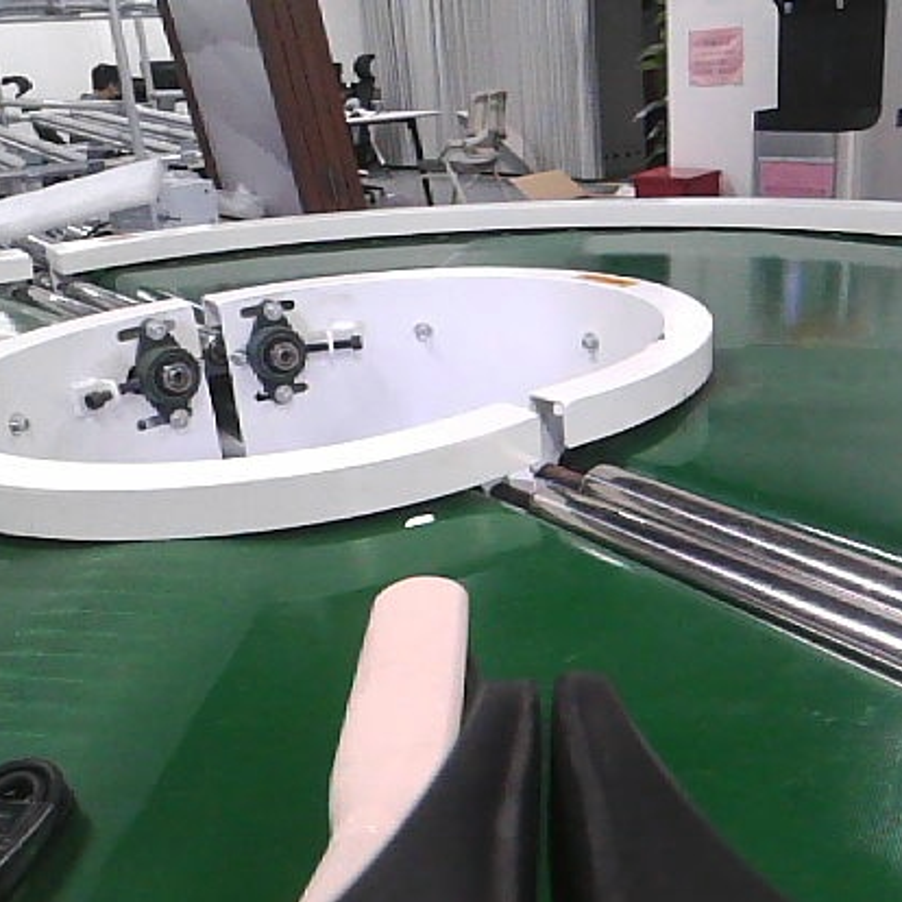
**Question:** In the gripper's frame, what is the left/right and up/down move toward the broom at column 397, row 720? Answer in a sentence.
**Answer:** Shift 42 millimeters to the left and 119 millimeters down.

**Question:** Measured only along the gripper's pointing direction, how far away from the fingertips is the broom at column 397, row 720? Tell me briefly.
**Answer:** 188 millimeters more.

